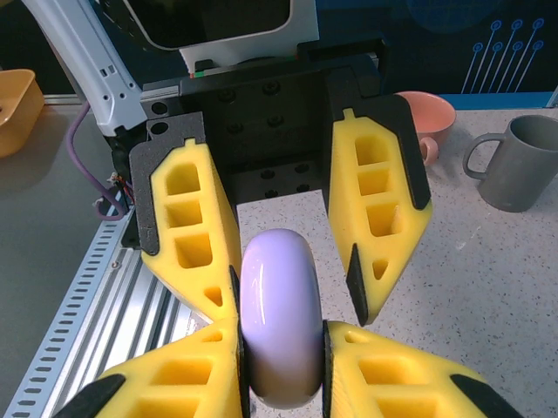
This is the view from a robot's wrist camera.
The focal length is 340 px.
<question>Give the depth of the point at (35,67) relative to the camera.</question>
<answer>76.9 cm</answer>
<question>The point at (72,23) — depth?</question>
<answer>35.3 cm</answer>
<question>Which has more distance from the camera: the point at (50,103) or the point at (74,337)?</question>
<answer>the point at (50,103)</answer>
<question>Would you say the point at (420,53) is behind the point at (260,51), depth-wise, from the camera's view? Yes or no?</question>
<answer>yes</answer>
<question>What's the distance from my viewpoint to the point at (123,47)?</question>
<answer>67.9 cm</answer>
<question>Distance from the point at (260,51) to the point at (72,23)?</question>
<answer>33.6 cm</answer>
<question>Can you estimate how far the point at (123,47) is from the point at (74,337)?</question>
<answer>55.9 cm</answer>
